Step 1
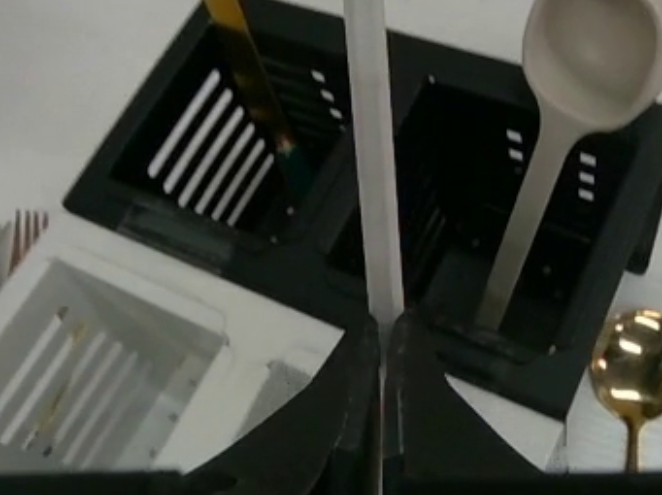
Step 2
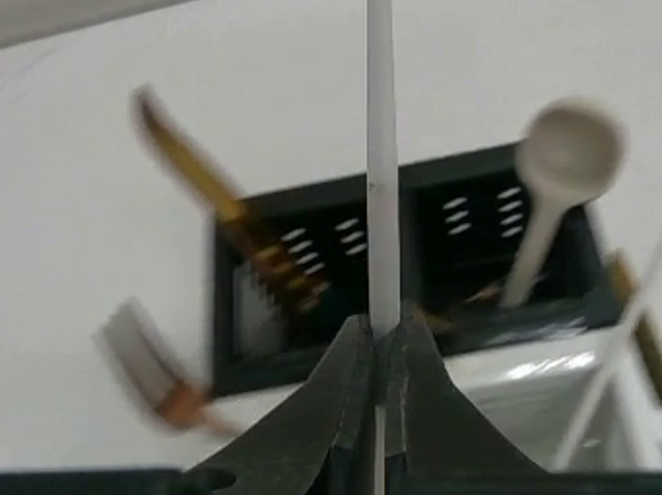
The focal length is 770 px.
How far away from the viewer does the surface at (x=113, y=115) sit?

64.0 centimetres

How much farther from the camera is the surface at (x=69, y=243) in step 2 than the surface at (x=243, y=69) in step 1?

28.7 centimetres

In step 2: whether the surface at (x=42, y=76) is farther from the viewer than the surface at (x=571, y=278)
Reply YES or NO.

YES

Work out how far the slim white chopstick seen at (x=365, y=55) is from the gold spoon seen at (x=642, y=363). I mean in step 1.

24.1 centimetres

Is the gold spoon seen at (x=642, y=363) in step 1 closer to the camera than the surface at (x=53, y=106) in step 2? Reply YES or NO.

YES

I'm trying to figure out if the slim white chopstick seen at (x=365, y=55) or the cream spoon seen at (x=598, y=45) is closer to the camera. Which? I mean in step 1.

the slim white chopstick

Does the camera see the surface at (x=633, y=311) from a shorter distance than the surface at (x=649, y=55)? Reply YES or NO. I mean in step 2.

YES

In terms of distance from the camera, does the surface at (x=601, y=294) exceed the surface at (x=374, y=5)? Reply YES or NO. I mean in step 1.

YES

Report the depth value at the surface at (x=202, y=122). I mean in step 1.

30.6 centimetres

